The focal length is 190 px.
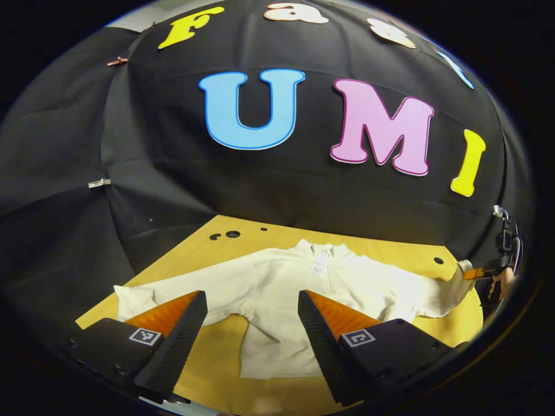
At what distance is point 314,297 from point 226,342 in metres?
0.254

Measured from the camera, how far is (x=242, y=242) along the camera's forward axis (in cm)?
61.0

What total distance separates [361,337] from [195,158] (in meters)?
0.726

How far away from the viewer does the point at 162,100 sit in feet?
1.654

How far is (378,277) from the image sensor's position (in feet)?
1.456

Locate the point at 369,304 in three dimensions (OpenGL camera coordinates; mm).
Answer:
(224, -248, -339)

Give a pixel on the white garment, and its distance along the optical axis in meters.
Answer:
(290, 289), 0.401 meters

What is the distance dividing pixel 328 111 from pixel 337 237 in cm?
51.3

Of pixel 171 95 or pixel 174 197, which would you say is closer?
pixel 171 95

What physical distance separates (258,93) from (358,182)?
447 millimetres

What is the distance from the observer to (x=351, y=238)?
2.264 feet

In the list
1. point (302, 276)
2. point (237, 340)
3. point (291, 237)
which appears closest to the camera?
point (237, 340)

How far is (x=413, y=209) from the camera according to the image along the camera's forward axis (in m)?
0.568

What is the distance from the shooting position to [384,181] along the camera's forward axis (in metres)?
0.542

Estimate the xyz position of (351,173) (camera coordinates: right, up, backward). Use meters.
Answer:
(0.241, 0.125, -0.556)

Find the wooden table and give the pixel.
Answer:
(209, 364)

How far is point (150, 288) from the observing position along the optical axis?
1.115 ft

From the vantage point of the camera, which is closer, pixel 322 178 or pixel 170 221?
pixel 322 178

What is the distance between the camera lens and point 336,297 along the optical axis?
0.378 meters
